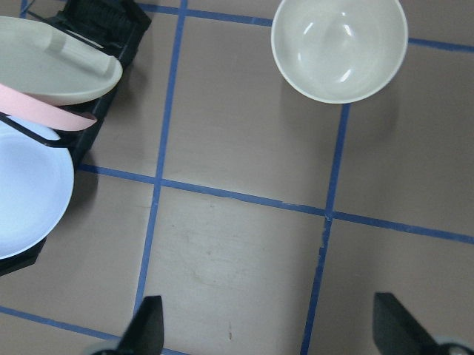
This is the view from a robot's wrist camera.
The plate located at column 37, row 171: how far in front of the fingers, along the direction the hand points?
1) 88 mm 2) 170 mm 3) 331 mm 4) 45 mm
3
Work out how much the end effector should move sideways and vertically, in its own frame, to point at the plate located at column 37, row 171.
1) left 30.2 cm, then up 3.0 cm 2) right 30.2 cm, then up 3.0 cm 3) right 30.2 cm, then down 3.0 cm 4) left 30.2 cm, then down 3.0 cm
1
